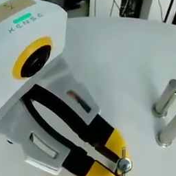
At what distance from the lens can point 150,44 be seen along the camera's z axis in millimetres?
335

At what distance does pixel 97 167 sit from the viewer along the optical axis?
0.109 metres

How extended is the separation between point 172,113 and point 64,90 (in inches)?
6.90

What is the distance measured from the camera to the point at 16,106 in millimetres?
102

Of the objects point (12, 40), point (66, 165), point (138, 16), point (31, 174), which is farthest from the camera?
point (138, 16)

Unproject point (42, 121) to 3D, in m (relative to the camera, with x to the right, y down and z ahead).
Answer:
(-0.037, 0.025, 0.110)

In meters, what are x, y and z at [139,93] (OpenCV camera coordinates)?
(0.084, 0.007, 0.231)

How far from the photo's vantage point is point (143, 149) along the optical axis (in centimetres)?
16.8

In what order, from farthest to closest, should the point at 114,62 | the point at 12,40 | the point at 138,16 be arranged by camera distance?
1. the point at 138,16
2. the point at 114,62
3. the point at 12,40

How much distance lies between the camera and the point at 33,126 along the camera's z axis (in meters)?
0.104

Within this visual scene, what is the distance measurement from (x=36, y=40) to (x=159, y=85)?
237 mm

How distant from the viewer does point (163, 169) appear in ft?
0.479

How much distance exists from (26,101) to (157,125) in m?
0.176

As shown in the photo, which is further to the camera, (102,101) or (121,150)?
(102,101)

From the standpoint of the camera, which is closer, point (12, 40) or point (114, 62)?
point (12, 40)

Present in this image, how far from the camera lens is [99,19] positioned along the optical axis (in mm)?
438

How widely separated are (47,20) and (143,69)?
0.243 metres

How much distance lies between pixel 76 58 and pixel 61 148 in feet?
0.724

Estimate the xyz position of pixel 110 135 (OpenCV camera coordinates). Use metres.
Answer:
(0.020, 0.043, 0.126)

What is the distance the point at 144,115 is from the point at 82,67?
0.473 ft

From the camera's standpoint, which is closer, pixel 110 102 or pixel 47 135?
pixel 47 135

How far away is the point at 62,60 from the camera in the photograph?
0.133 m

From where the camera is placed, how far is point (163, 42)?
1.151 ft
